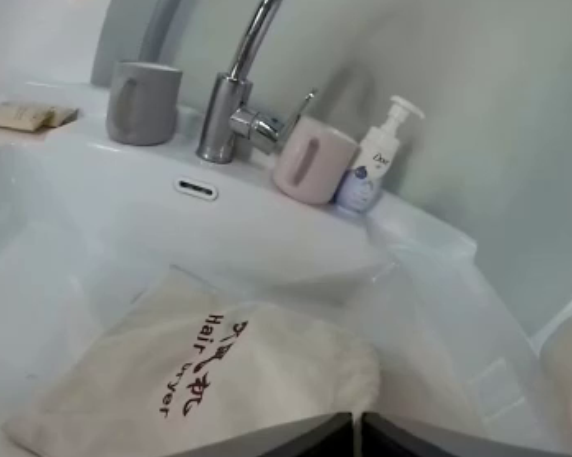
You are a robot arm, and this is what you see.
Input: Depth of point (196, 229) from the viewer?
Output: I'd say 32.9cm.
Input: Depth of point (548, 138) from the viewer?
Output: I'd say 41.4cm.
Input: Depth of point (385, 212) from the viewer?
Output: I'd say 41.0cm.
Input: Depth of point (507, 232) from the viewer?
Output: I'd say 53.5cm.
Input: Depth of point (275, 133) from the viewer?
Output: I'd say 31.9cm.
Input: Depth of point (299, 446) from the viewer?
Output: I'd say 6.3cm.
